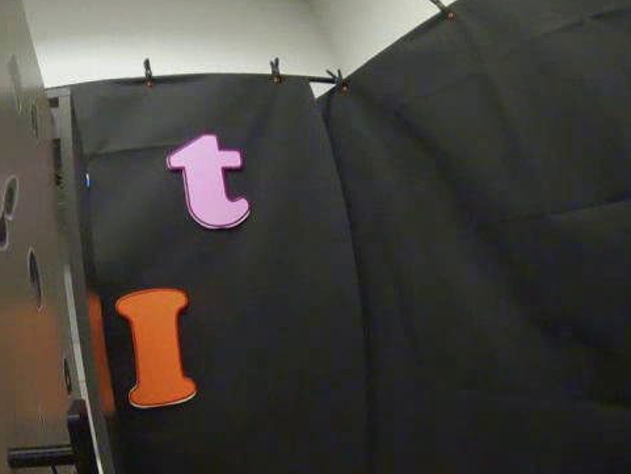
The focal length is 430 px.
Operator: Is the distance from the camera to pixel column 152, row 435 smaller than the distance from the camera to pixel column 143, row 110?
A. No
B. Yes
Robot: B
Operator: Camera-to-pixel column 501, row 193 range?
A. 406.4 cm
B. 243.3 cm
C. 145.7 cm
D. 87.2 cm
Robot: D
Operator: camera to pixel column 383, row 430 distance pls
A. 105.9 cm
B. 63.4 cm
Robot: A
